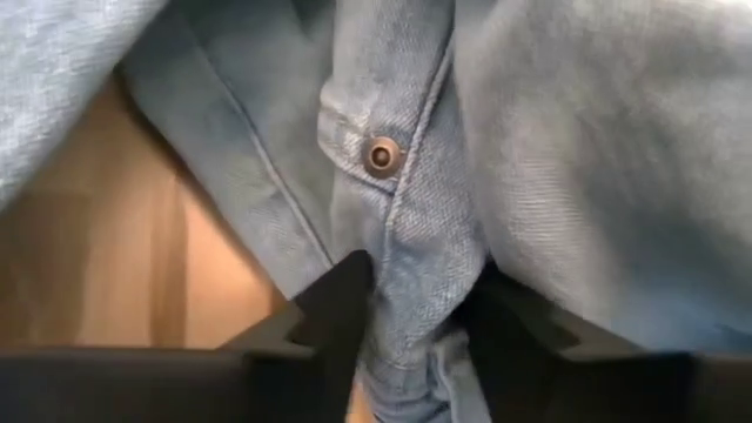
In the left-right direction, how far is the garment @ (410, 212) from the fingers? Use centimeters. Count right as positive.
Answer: -0.3
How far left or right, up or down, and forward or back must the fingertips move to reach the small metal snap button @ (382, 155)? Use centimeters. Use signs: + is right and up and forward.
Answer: (-0.9, 3.7, -0.9)
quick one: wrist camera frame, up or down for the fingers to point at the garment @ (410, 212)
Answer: up
